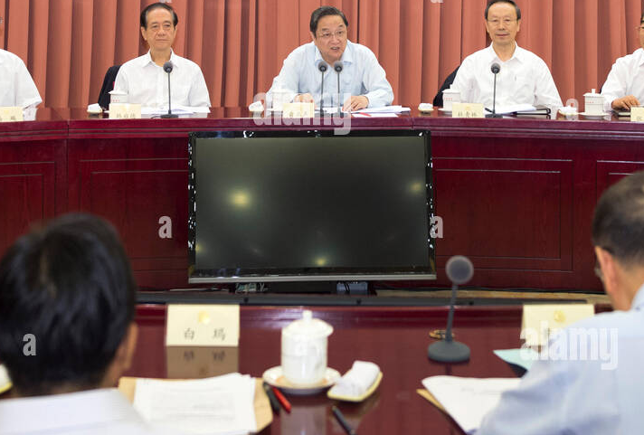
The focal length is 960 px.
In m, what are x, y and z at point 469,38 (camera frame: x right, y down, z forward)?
(0.91, -1.10, 5.88)

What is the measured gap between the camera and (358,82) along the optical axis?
4484 millimetres

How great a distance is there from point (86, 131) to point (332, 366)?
2245 mm

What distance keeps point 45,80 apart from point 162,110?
2.00 m

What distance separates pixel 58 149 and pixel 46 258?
2.68m

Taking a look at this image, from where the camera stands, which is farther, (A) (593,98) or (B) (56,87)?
(B) (56,87)

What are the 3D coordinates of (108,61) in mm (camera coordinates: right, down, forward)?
(-1280, -934, 5702)

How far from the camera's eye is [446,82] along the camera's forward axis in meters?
4.52

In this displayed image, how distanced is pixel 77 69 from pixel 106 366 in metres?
5.03

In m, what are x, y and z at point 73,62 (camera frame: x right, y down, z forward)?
(-1.50, -0.93, 5.72)

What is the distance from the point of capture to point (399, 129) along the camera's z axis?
2.68 m

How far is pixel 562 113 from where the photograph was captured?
3964mm

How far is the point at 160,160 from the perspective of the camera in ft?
11.7

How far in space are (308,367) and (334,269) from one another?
1217 mm

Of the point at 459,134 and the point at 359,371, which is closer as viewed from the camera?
the point at 359,371

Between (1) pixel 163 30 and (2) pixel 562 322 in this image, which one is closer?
(2) pixel 562 322

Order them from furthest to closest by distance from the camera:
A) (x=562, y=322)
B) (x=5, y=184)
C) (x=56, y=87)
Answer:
(x=56, y=87)
(x=5, y=184)
(x=562, y=322)

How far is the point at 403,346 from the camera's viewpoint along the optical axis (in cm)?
161

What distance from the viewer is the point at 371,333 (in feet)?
5.53

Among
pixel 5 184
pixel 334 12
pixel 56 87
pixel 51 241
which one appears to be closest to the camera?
pixel 51 241

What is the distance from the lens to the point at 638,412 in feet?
3.43

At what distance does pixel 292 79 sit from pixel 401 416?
330 cm

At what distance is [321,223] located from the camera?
2595 millimetres
